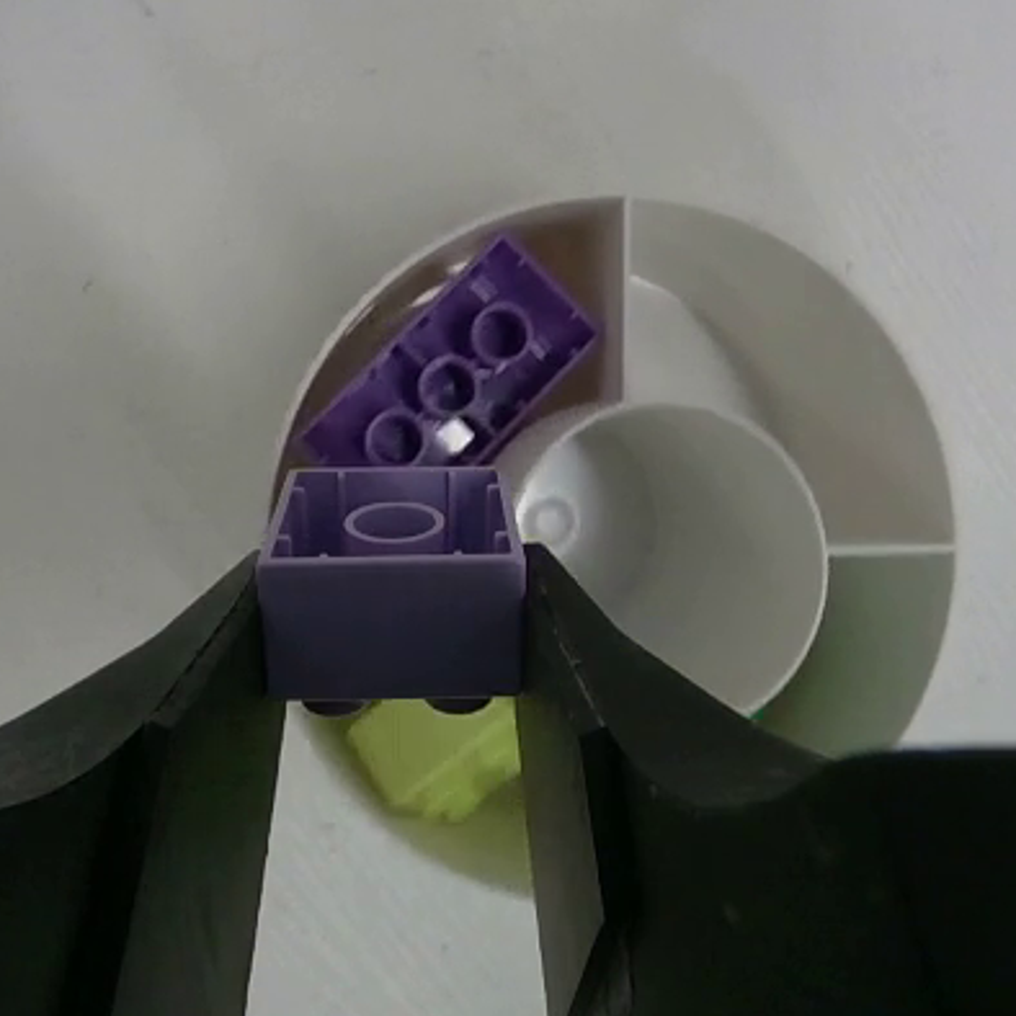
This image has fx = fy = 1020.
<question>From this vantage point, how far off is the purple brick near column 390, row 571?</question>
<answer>roughly 122 millimetres</answer>
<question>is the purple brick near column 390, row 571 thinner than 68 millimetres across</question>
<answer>yes</answer>
